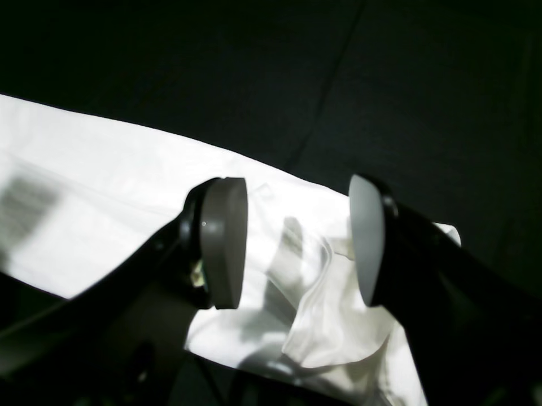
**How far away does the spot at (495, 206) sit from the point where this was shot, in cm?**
Around 30.5 cm.

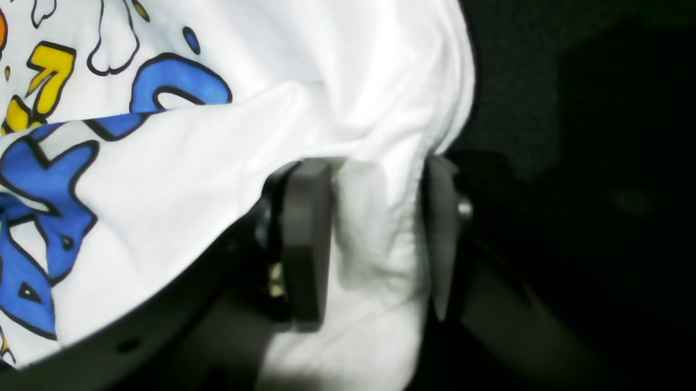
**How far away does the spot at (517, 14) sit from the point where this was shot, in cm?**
Around 10.6 cm.

